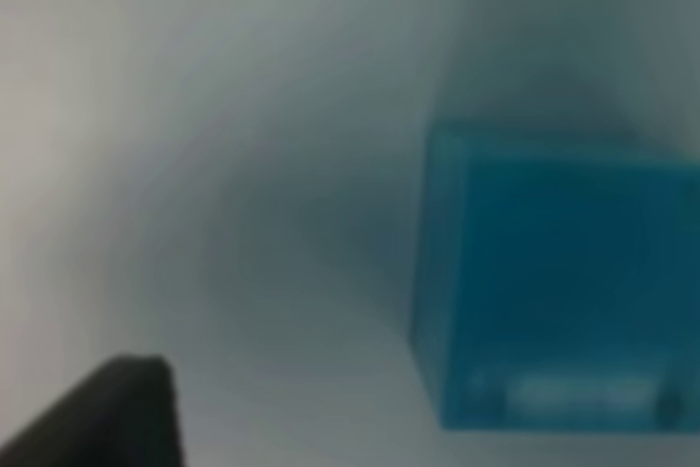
I need to move sideways to line up with the blue block at [568, 272], and the move is 8 millimetres right.
The gripper's remaining advance to be level with the blue block at [568, 272] is 38 millimetres.
